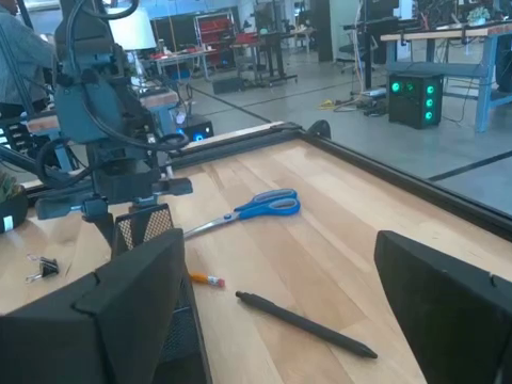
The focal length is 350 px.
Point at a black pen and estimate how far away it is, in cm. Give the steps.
Pixel: (251, 299)
Endpoints: (236, 292), (376, 357)
Span in pixels = sqrt((376 - 236)^2 + (357 - 292)^2) = 154 px
Physical span: about 14.7 cm
Depth = focal length * physical span / span in pixels = 350 * 14.7 / 154 = 33.4 cm
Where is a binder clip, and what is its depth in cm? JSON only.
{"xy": [47, 262], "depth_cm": 46.3}
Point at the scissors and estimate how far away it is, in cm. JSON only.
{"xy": [275, 203], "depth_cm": 51.9}
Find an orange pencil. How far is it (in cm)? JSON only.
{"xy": [200, 277], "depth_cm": 39.7}
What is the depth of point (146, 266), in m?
0.074
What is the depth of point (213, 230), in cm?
50.1
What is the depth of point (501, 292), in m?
0.068
